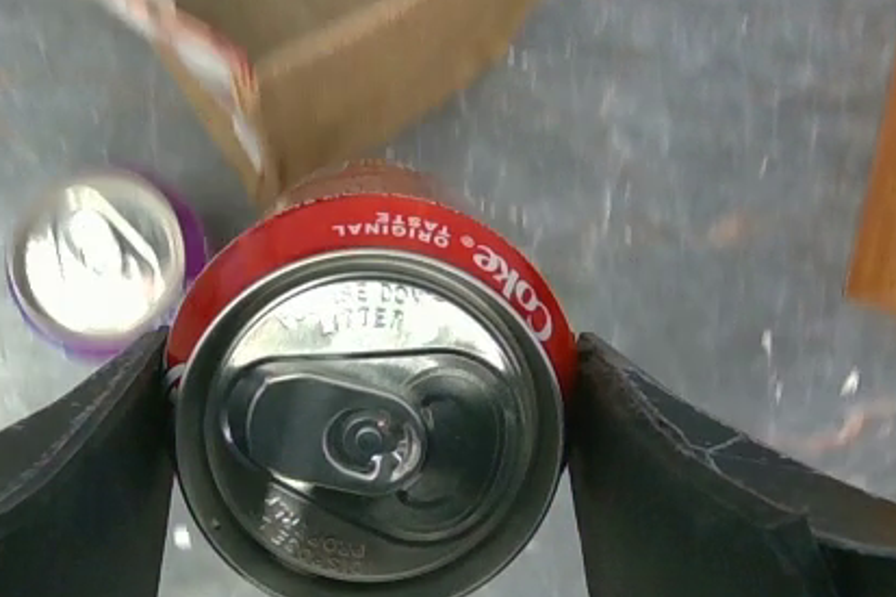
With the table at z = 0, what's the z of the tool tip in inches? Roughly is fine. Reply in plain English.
The tool tip's height over the table is 9in.
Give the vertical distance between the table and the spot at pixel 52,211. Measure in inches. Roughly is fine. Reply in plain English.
Relative to the table, the height of the spot at pixel 52,211 is 4in.
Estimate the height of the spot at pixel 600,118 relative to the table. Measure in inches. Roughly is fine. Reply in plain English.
Measured up from the table, the spot at pixel 600,118 is at 0in.
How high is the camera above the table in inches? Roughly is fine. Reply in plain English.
The lens's height over the table is 15in.
